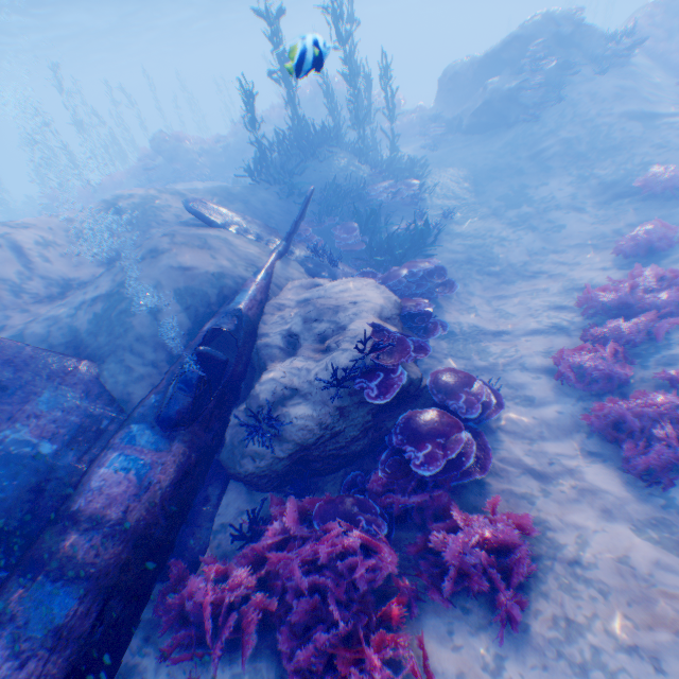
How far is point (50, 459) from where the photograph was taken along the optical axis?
15.8ft

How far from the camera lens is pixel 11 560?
4223mm

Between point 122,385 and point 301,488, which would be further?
point 122,385

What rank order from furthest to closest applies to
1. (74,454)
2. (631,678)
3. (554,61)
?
(554,61), (74,454), (631,678)

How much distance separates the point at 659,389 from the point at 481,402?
9.55ft

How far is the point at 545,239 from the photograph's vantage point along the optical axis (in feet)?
37.0

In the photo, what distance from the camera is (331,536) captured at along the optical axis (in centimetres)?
427

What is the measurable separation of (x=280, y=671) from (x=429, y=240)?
11548mm

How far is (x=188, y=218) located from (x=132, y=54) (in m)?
59.1

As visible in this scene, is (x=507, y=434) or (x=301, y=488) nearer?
(x=301, y=488)

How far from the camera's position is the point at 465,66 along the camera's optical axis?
1730 centimetres

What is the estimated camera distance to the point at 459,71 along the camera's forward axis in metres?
17.5

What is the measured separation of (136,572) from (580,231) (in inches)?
542

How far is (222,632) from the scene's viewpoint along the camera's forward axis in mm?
3725

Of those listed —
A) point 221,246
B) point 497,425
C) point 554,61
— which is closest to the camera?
point 497,425

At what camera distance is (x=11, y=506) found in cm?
433

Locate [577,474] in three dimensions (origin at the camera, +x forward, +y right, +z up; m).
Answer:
(5.28, 3.70, -2.10)

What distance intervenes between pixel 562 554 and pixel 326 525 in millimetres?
2958

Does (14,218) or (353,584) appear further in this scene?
(14,218)

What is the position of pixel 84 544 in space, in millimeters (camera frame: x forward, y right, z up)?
(3521, -2647, -2129)

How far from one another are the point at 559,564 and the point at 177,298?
717cm

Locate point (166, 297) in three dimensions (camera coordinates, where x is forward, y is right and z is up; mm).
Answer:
(6469, -3305, 798)

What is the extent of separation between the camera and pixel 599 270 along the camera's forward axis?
9422 mm
